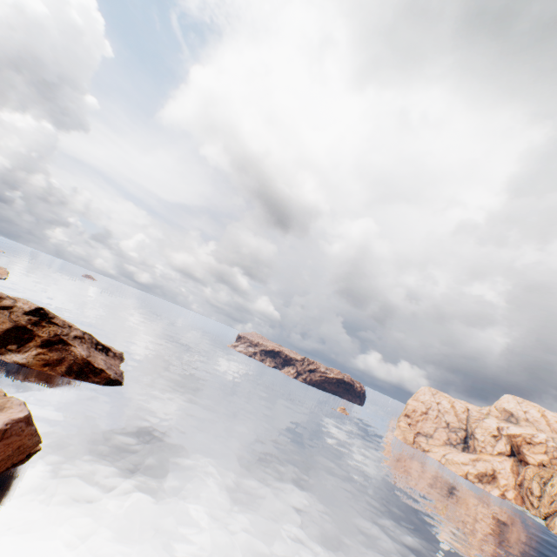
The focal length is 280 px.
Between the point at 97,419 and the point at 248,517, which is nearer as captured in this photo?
the point at 248,517

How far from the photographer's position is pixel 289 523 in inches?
1506

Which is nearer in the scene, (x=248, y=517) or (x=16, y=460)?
(x=16, y=460)

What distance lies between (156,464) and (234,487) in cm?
1185

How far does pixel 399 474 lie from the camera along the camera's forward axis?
257 ft

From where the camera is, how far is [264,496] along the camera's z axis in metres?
41.9

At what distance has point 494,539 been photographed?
6206 cm

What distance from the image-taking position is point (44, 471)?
2997 centimetres

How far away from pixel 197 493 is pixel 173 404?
90.8 ft

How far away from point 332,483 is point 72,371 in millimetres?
55231

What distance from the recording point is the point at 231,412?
70.9m

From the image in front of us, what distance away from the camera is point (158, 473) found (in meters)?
37.1

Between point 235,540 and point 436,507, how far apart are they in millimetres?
59685

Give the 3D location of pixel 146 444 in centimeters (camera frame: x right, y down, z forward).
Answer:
(-2008, 2524, 4241)

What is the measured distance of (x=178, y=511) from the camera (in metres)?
32.2

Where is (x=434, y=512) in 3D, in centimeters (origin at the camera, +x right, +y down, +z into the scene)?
(3523, 5270, 6281)

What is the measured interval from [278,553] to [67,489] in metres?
24.2

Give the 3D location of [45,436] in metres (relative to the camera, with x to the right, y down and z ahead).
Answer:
(-29.36, 19.92, 35.12)

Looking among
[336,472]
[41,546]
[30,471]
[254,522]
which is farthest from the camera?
[336,472]

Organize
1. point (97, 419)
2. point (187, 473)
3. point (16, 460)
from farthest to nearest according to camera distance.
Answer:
1. point (97, 419)
2. point (187, 473)
3. point (16, 460)

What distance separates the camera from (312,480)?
174 ft

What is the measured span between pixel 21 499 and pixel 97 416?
757 inches

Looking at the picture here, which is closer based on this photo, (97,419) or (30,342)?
(97,419)
